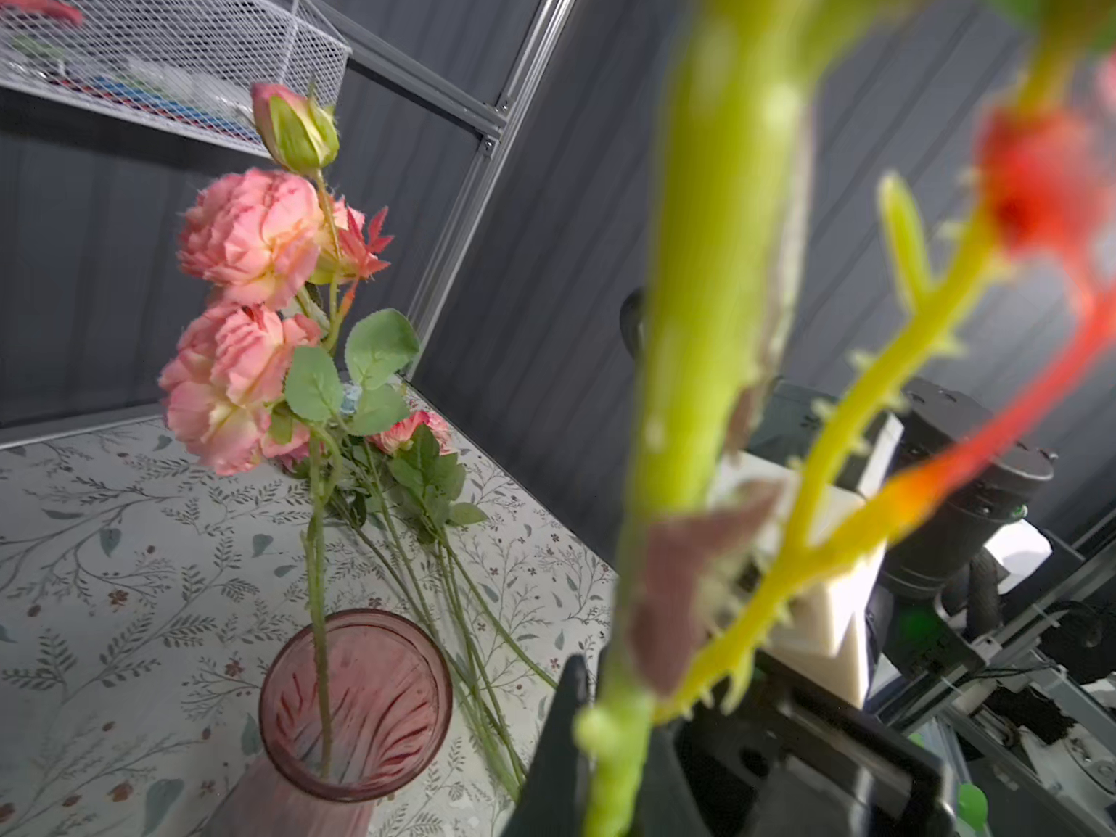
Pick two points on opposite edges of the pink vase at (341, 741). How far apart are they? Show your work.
Actual span ≈ 8.3 cm
Edge pixels: (259, 708), (419, 773)
Span in the image = √((419 − 259)² + (773 − 708)²) = 173 px
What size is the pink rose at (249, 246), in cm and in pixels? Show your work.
Actual span ≈ 5.4 cm
Edge pixels: (240, 304), (261, 170)
Span in the image = √((261 − 240)² + (304 − 170)²) = 136 px
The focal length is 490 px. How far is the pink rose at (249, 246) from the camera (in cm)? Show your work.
Depth = focal length × actual span ÷ span in the image = 490 × 5.4 ÷ 136 = 19.5 cm
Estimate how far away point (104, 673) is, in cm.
38.1
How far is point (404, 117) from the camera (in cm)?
66.1
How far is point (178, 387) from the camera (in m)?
0.192
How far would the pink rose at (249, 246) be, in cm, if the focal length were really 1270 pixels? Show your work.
Depth = focal length × actual span ÷ span in the image = 1270 × 5.4 ÷ 136 = 50.4 cm
